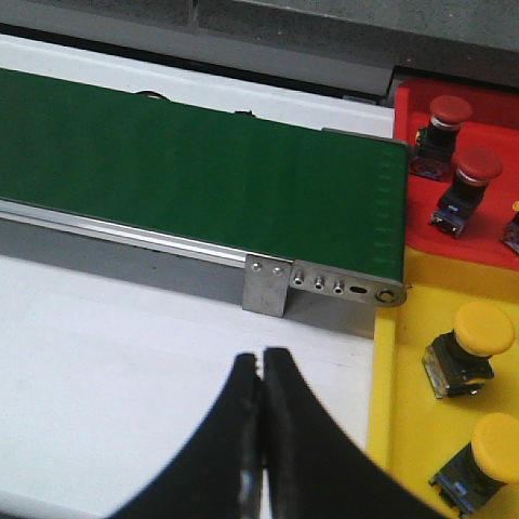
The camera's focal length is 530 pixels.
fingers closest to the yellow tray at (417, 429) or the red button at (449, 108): The yellow tray.
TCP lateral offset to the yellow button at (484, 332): Right by 5.4in.
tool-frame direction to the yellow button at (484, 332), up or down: Down.
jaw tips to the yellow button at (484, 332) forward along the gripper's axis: 7.7in.
